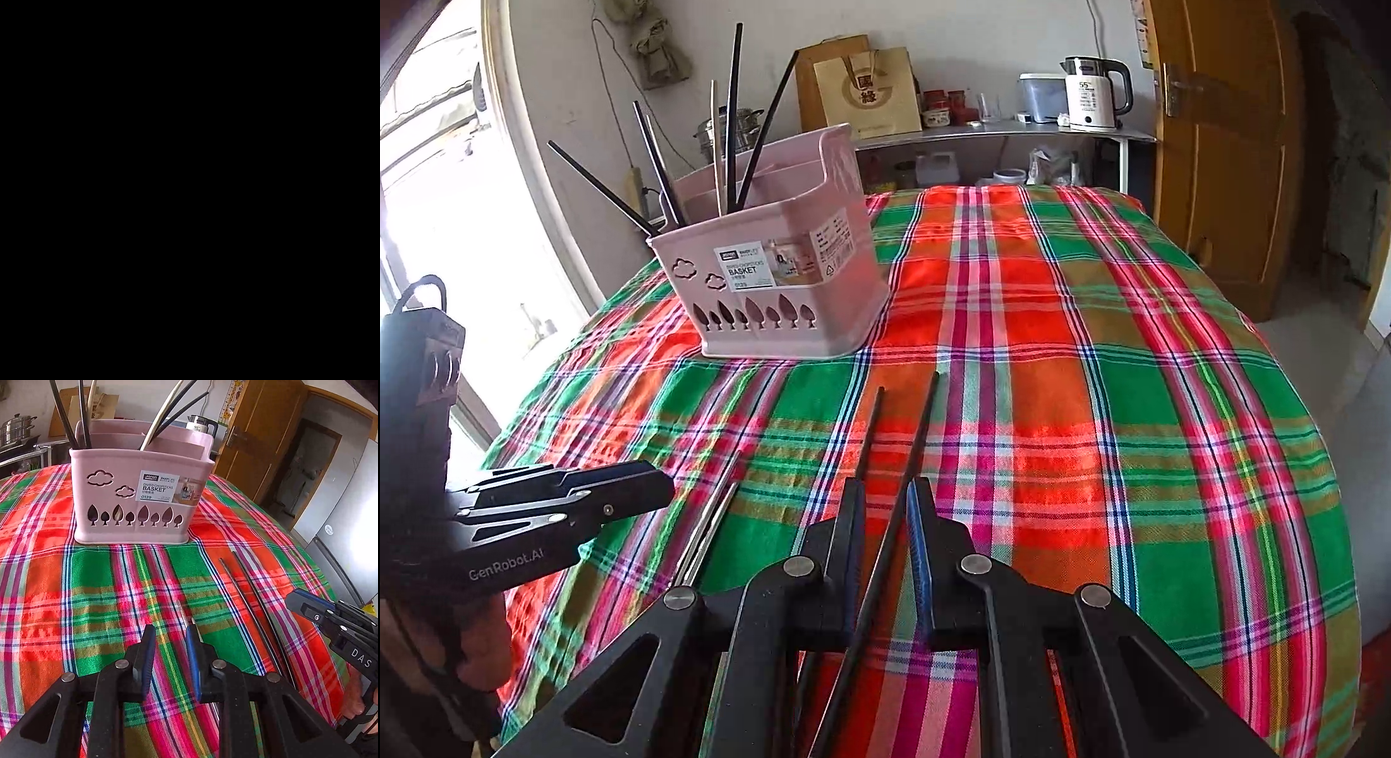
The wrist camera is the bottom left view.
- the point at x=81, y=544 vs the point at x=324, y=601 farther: the point at x=81, y=544
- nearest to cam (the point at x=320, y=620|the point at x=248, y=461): the point at x=320, y=620
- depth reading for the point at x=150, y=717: 3.6 in
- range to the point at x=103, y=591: 5.8 in
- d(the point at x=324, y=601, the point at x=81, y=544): 10.5 in
